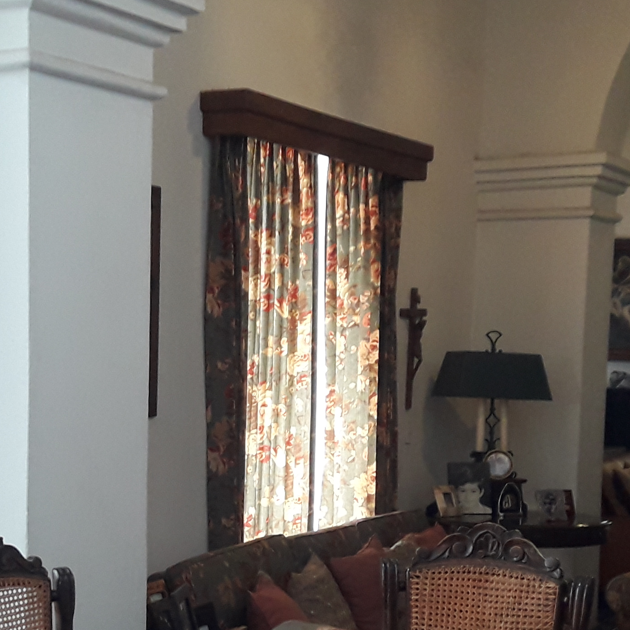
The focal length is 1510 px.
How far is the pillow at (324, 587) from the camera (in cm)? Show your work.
Edge pixels: (306, 564), (356, 628)
Actual span ≈ 29.0 cm
Span in the image = √((356 − 306)² + (628 − 564)²) = 81 px
Distance from the camera = focal length × actual span ÷ span in the image = 1510 × 29.0 ÷ 81 = 540.6 cm
